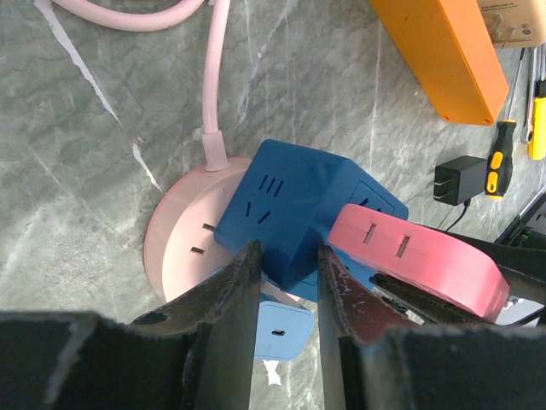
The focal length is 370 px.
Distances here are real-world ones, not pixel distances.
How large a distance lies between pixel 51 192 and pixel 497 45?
0.346 m

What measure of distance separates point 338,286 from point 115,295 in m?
0.146

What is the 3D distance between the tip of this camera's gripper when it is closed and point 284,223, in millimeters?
12

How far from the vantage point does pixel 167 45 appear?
18.0cm

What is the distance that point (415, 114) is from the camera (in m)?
0.296

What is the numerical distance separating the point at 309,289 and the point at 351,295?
0.062 m

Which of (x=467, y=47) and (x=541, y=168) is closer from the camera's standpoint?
(x=467, y=47)

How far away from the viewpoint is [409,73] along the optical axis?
279 millimetres

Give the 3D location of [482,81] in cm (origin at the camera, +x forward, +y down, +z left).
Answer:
(25.7, -9.1, -15.4)

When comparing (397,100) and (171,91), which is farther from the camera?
(397,100)

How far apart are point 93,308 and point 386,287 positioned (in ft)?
0.482

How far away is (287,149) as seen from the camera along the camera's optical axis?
168 millimetres

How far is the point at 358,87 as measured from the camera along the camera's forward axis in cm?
25.4

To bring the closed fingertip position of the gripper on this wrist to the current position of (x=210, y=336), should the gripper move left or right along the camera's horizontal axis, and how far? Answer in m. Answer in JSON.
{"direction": "left", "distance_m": 0.018}

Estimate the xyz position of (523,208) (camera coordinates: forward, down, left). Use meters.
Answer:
(0.481, 0.005, -0.349)

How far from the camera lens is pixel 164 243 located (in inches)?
7.27

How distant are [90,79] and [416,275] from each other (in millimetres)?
156

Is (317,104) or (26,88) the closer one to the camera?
(26,88)

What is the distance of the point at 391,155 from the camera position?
29.2 cm

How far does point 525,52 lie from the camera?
37.2 cm

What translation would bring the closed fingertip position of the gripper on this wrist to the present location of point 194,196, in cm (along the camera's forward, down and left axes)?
(3.6, -2.2, 4.5)

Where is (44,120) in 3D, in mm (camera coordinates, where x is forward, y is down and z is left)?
(162, -36, 95)

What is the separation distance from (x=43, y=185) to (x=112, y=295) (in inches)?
2.54

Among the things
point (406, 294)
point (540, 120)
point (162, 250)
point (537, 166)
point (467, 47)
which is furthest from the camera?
point (537, 166)

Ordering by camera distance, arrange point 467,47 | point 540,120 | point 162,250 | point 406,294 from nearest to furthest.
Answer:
1. point 406,294
2. point 162,250
3. point 467,47
4. point 540,120

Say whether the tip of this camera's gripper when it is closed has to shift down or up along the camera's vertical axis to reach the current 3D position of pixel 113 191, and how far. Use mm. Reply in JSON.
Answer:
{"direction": "up", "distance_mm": 25}

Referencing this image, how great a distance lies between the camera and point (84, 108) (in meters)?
0.169
